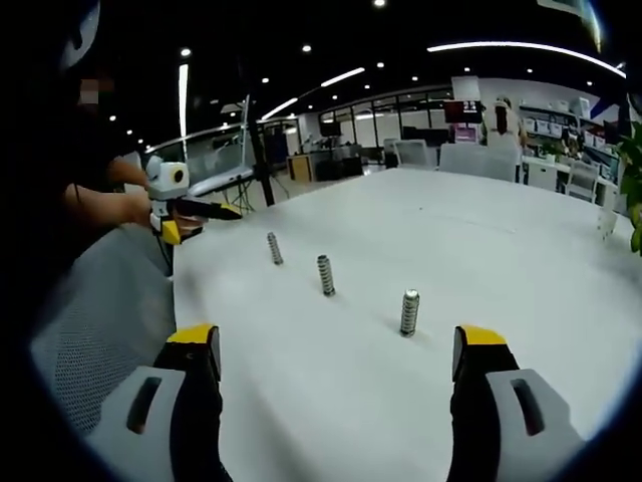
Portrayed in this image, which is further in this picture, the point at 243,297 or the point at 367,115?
the point at 367,115

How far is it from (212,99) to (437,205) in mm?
5687

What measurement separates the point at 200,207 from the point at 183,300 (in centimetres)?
17.6

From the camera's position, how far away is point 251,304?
0.925 ft

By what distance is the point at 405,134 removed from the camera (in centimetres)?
457.7

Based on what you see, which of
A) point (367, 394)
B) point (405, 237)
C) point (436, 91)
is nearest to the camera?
point (367, 394)

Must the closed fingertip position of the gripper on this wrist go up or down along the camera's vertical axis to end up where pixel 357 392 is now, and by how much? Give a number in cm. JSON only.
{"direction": "down", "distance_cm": 7.4}

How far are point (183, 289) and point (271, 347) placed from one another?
253mm

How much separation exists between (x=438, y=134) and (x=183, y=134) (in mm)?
6987

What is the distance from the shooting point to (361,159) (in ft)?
18.908

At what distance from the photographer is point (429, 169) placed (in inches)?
89.57

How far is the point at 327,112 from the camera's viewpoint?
18.793ft

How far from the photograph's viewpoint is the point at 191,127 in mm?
4591

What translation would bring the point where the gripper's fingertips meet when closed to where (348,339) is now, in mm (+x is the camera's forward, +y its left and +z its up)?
(82, -16, -48)

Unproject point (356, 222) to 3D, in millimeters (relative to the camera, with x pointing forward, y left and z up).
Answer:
(509, -65, 35)

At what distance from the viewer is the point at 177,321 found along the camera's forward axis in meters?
0.251

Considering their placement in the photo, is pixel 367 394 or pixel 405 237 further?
pixel 405 237

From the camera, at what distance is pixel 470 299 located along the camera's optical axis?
0.217 meters

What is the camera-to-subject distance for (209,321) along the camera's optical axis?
25.1 cm

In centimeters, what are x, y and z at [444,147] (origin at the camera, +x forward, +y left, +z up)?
(97.4, -63.5, 49.4)

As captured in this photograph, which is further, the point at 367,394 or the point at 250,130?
the point at 250,130

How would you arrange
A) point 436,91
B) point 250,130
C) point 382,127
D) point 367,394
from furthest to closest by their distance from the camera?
point 382,127, point 436,91, point 250,130, point 367,394

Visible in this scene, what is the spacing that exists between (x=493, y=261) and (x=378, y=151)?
601.9 cm

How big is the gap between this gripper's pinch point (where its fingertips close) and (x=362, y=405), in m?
0.084

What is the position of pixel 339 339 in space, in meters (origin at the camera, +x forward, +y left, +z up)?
(0.210, -0.011, -0.110)

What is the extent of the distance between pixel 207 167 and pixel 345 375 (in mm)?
6027

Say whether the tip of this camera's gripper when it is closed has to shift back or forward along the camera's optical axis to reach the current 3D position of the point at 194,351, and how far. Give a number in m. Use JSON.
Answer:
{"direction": "back", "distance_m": 0.053}
